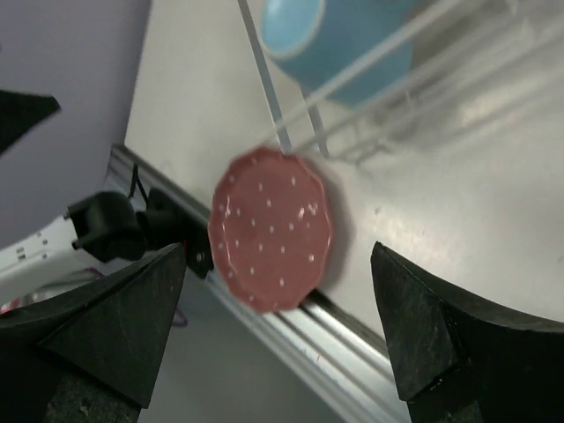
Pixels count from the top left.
Q1. I'm trying to tell which is farther from the camera, the spot at pixel (240, 50) or the spot at pixel (58, 31). Format: JSON
A1. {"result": "spot at pixel (58, 31)"}

Q2. What depth does the camera see the spot at pixel (413, 353) at, in cm? Round it. Format: JSON
A2. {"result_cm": 10}

Q3. the depth at the spot at pixel (151, 291), in cm? Round it. Format: JSON
A3. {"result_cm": 11}

Q4. Compute the depth of the spot at pixel (279, 251) in camera coordinates. I need it in cm. Round it. Format: JSON
A4. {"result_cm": 41}

Q5. From the camera's viewpoint, is the spot at pixel (250, 270) closer in than the spot at pixel (154, 133)? Format: JSON
A5. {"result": true}

Q6. distance from the spot at pixel (154, 133) to the spot at pixel (151, 291), in cm? Round it. Format: JSON
A6. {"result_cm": 56}

Q7. dist the spot at pixel (413, 353) to the spot at pixel (58, 31), in cm? Round it. Format: JSON
A7. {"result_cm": 72}

Q8. Estimate the real-world distance between the spot at pixel (240, 50) and the spot at pixel (279, 251). I need it in cm. Round it. Format: JSON
A8. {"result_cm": 28}

